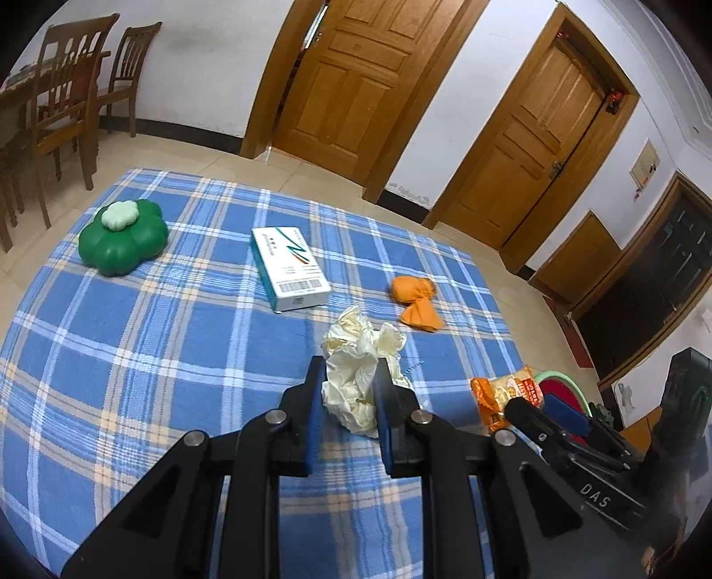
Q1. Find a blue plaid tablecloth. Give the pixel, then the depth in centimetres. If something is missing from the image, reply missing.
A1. 155,355, 15.0 centimetres

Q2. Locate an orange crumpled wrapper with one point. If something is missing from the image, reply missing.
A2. 417,300

